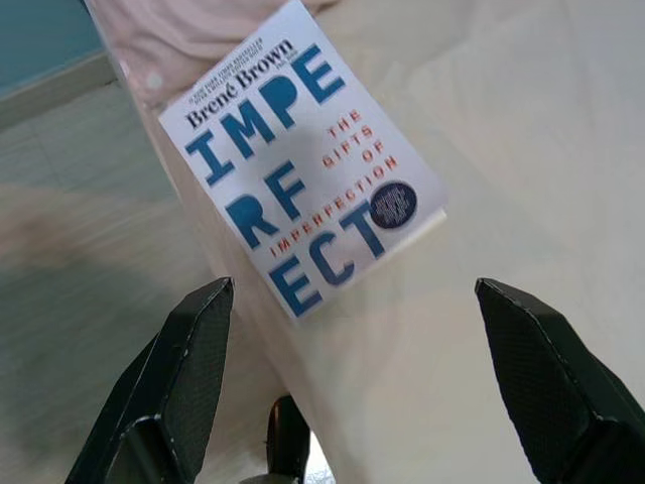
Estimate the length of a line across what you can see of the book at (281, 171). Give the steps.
True size ≈ 12.8 cm
Edges: (222, 215), (375, 103)
Size in pixels = sqrt((375 - 222)^2 + (215 - 103)^2) = 190 px
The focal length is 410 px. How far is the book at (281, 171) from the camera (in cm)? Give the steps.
Distance from the camera = focal length * true size / size in pixels = 410 * 12.8 / 190 = 27.6 cm
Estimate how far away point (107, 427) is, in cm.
6.4
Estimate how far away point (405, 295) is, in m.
0.242
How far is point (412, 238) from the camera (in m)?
0.252
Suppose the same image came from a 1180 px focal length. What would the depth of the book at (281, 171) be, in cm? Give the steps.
Distance from the camera = focal length * true size / size in pixels = 1180 * 12.8 / 190 = 79.5 cm
